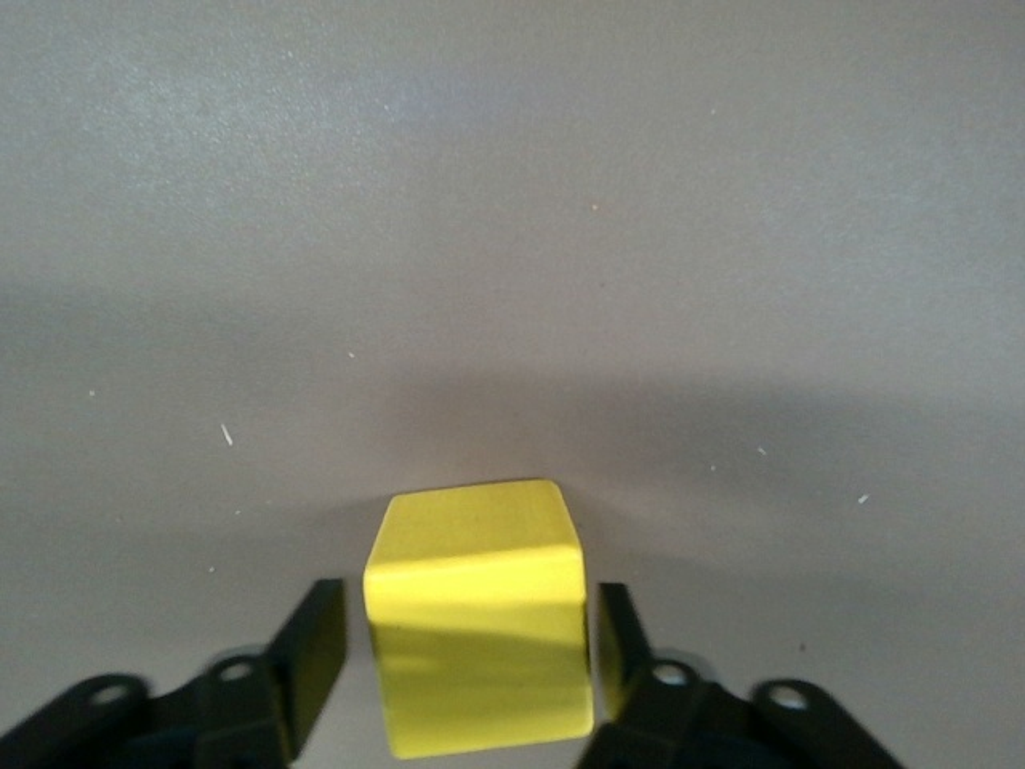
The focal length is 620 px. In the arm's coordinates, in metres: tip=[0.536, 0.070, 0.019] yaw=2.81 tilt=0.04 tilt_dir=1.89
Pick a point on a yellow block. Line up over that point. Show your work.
Yellow block: at (474, 585)
Going straight down, the gripper lands at: (475, 612)
Gap right in the picture ≈ 0.002 m
Gap up in the picture ≈ 0.020 m
Picture right, in the arm's axes = (cos(yaw), sin(yaw)) = (cos(2.81), sin(2.81)) = (-0.946, 0.326)
Picture up, in the arm's axes = (-sin(yaw), cos(yaw)) = (-0.326, -0.946)
Move = gap right × picture right + gap up × picture up = 0.002 × (-0.946, 0.326) + 0.020 × (-0.326, -0.946) = (-0.008, -0.018) m
Target = tip + move = (0.536, 0.070) + (-0.008, -0.018) = (0.528, 0.052) m
Length of the move = √((-0.008)² + (-0.018)²) = 0.01970 m
Lined up before the move (within 0.02 m)? 0.01970 < 0.02, so yes
